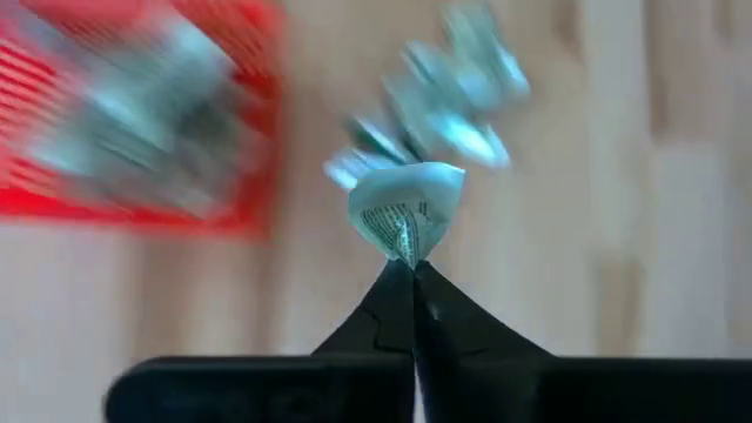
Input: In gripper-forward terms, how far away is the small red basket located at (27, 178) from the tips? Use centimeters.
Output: 9.5 centimeters
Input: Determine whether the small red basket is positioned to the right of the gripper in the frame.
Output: Nope
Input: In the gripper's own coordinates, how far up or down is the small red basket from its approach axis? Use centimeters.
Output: Up by 0.6 centimeters
